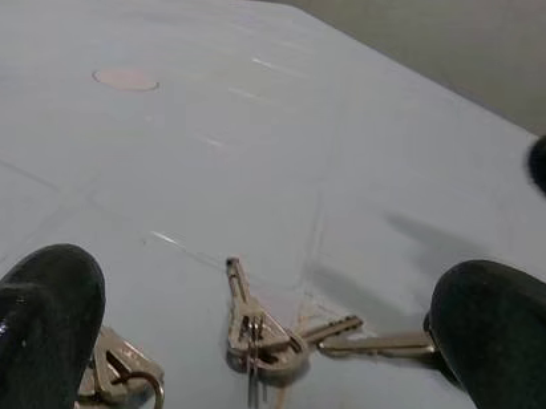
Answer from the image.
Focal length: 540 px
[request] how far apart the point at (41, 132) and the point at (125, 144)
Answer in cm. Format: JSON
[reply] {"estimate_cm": 4.8}
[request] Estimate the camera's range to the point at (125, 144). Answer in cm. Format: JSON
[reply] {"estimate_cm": 31.8}
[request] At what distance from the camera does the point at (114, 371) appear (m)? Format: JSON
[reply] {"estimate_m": 0.165}
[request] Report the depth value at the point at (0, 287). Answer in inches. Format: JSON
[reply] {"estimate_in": 2.9}
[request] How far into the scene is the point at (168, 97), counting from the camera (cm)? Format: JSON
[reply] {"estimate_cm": 40.5}
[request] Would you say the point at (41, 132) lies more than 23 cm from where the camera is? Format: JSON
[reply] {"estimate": true}
